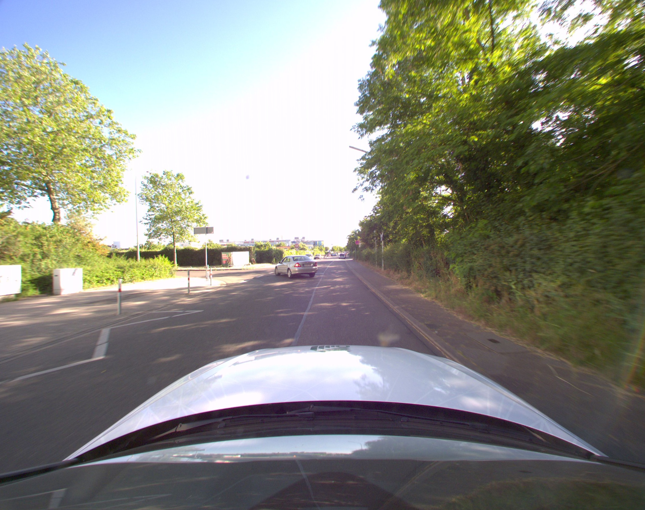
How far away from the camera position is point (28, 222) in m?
15.5

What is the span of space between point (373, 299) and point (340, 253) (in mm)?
60498

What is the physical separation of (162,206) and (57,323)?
93.1ft

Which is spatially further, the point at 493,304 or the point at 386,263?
the point at 386,263

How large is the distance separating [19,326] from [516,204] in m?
11.2

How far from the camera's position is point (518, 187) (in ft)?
22.6

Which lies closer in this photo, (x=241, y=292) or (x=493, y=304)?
(x=493, y=304)

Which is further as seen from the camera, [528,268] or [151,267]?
[151,267]

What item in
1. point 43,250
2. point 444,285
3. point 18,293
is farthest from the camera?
point 43,250

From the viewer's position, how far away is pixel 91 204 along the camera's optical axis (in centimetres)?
1705

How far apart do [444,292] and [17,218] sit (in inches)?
884

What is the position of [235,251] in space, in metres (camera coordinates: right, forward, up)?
(-12.57, 33.10, 0.32)

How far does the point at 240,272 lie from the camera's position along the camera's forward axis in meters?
20.2

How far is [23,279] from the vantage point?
29.1 feet

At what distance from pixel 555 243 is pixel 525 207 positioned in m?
1.46

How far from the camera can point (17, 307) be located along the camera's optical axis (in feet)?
24.7

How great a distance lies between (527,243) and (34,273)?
53.6 feet

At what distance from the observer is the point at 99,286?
39.2ft

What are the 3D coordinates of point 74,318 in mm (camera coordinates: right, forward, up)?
(-6353, 6062, -1615)

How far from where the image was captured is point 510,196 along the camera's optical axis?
6.71m

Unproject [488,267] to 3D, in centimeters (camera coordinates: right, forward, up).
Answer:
(347, 518, -30)

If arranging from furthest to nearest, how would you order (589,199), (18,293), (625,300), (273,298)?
(18,293) > (273,298) > (589,199) > (625,300)

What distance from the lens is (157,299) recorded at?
28.0 feet
